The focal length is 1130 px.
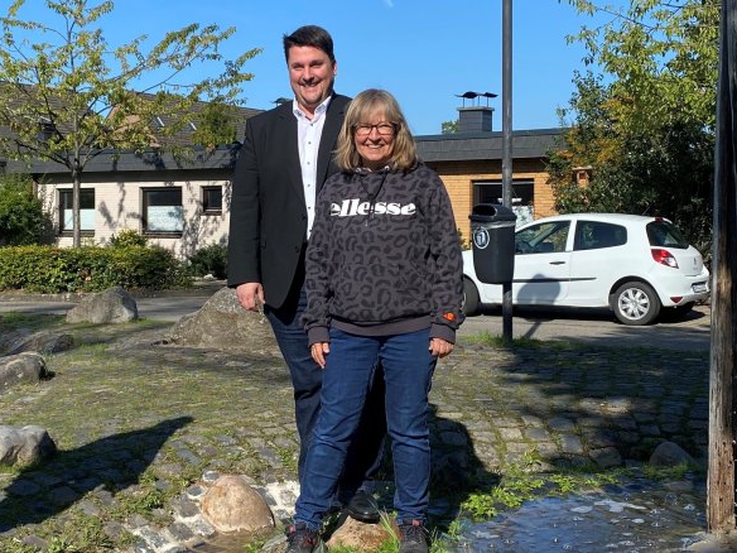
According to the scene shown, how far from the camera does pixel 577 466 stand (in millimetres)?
6307

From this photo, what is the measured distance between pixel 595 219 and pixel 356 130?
1184 centimetres

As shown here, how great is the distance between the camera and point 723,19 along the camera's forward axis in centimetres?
428

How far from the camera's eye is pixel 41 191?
107ft

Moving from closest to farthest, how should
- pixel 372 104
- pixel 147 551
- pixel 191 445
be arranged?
pixel 372 104 < pixel 147 551 < pixel 191 445

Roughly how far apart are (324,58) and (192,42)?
2253 centimetres

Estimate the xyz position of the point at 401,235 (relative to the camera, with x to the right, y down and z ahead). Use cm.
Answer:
(12, -15, 415)

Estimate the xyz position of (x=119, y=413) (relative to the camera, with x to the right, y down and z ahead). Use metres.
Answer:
(-1.55, 0.85, 6.99)

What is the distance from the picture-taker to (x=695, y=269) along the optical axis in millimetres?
15114

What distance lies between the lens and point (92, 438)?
20.6 ft

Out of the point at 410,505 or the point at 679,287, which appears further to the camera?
the point at 679,287

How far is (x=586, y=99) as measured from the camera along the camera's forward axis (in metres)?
23.6

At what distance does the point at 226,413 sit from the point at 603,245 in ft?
31.2

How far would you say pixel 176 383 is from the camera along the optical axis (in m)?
8.13

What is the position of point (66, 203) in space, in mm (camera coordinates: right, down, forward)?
(-8816, -2117, 32632)

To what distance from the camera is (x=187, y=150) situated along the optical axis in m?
28.1

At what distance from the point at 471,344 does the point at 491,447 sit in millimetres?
4365

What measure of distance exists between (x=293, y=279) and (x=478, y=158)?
20053mm

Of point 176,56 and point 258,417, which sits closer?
point 258,417

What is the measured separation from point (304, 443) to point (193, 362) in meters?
4.64

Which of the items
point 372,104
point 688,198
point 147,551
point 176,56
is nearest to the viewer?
point 372,104

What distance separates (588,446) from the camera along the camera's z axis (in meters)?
6.64

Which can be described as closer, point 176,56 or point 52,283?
point 52,283
